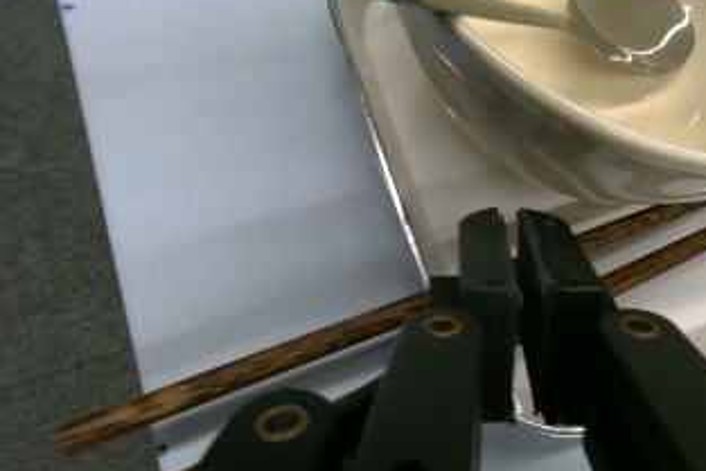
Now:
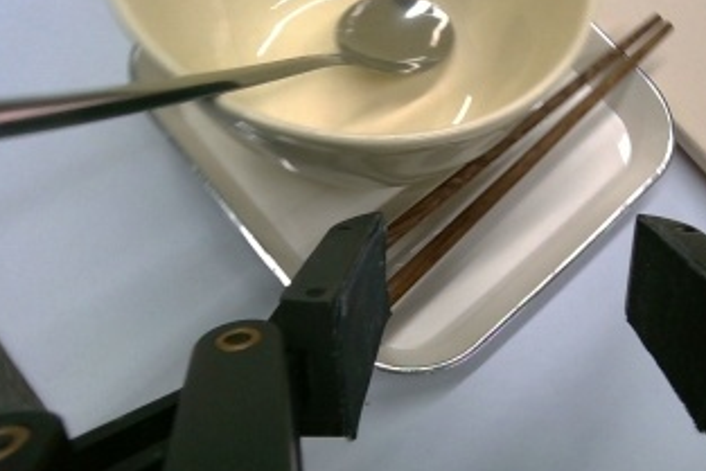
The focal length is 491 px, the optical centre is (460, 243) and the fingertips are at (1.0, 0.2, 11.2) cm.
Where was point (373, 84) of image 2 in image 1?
[583, 69]
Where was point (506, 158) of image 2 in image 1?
out of view
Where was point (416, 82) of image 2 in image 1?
[633, 84]
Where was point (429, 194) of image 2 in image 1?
[613, 222]
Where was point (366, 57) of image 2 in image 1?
[594, 32]
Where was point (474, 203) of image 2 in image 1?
[664, 250]
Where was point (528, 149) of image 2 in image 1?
out of view
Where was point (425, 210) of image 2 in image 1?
[605, 239]
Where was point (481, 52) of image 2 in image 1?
out of view
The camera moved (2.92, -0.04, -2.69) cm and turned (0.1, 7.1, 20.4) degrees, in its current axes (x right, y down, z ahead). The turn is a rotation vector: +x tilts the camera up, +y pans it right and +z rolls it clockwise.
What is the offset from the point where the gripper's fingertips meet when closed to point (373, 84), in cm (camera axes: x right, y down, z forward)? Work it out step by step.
Match in image 1: (583, 69)
Lens distortion: small
Corrected for the turn = (583, 69) rotated by (-0.1, -7.1, -20.4) degrees = (455, 52)
Parallax in x = 455 - 373 = 82 px
Pixels from centre = 455 - 460 = -5 px
Depth = (focal length * move right - pixels from centre * move ahead) / parallax = (491 * 2.92 - (-5) * (-2.69)) / 82 = (1433.72 - 13.45) / 82 = 1420.27 / 82 = 17.3 cm
Right of the camera = (x - centre x) * depth / focal length = (373 - 460) * 17.3 / 491 = -3.1 cm
Down from the camera = (y - centre y) * depth / focal length = (84 - 243) * 17.3 / 491 = -5.6 cm
From the fingertips = (right, down, depth) - fingertips = (-3.1, -5.6, 17.3) - (1.0, 0.2, 11.2) = (-4.1, -5.8, 6.1) cm
If I closed now, would that point be between the fingertips? no
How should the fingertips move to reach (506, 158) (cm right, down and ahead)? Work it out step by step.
Match in image 1: out of view, so can't triangulate
Depth: about 18.0 cm
Right of the camera = (x - centre x) * depth / focal length = (506 - 460) * 18.0 / 491 = 1.7 cm
Down from the camera = (y - centre y) * depth / focal length = (158 - 243) * 18.0 / 491 = -3.1 cm
From the fingertips = (right, down, depth) - fingertips = (1.7, -3.1, 18.0) - (1.0, 0.2, 11.2) = (0.7, -3.3, 6.8) cm
If I closed now, would that point be between the fingertips? no
